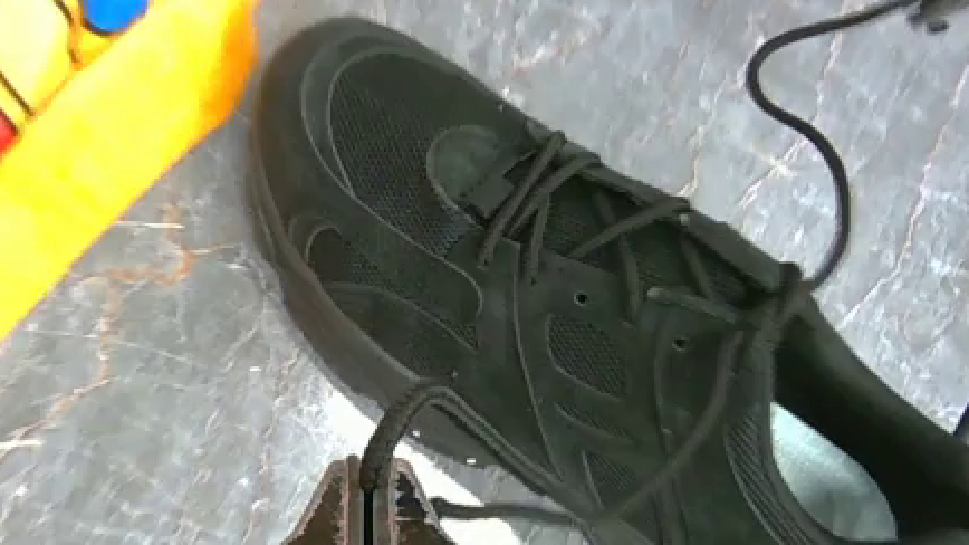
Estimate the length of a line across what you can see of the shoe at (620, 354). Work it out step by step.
Actual span ≈ 22.3 cm
Endpoints: (275, 267), (959, 440)
Span in pixels = sqrt((959 - 275)^2 + (440 - 267)^2) = 706 px
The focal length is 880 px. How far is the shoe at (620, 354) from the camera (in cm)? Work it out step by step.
Depth = focal length * actual span / span in pixels = 880 * 22.3 / 706 = 27.8 cm
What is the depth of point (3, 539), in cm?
28.1
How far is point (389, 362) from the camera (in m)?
0.292
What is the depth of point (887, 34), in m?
0.424
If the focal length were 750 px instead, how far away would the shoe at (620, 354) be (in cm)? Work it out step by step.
Depth = focal length * actual span / span in pixels = 750 * 22.3 / 706 = 23.7 cm
